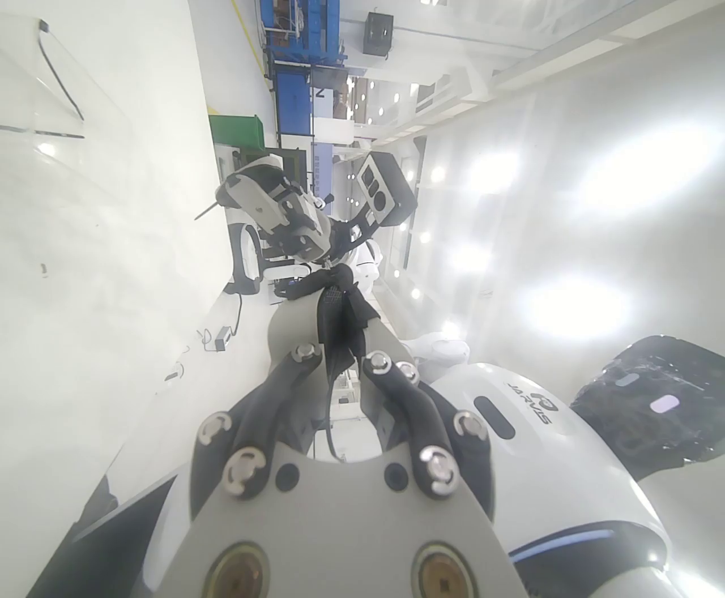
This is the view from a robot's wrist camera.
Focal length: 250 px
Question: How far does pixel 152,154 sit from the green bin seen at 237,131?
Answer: Approx. 219 cm

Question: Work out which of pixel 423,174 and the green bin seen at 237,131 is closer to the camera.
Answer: The green bin seen at 237,131

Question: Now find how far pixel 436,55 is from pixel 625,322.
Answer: Approx. 536 cm

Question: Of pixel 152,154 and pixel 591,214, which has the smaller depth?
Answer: Pixel 152,154

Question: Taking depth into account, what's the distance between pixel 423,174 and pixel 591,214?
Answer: Approx. 345 cm

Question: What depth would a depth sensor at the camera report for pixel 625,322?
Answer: Approx. 343 cm

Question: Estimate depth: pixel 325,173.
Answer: Approx. 605 cm

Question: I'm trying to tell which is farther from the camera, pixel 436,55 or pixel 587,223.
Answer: Pixel 436,55

